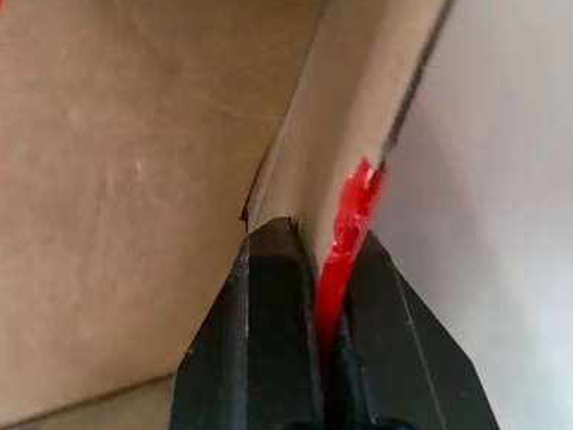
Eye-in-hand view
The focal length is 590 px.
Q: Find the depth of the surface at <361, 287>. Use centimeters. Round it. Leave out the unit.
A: 7
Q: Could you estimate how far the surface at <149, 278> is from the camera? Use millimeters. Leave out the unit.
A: 108
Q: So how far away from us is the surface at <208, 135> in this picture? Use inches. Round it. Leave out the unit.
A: 4
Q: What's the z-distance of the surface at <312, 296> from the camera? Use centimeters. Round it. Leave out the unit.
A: 7
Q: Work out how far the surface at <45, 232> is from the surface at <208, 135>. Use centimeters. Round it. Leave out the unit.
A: 3
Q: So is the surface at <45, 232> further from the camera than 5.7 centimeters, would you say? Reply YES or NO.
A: YES
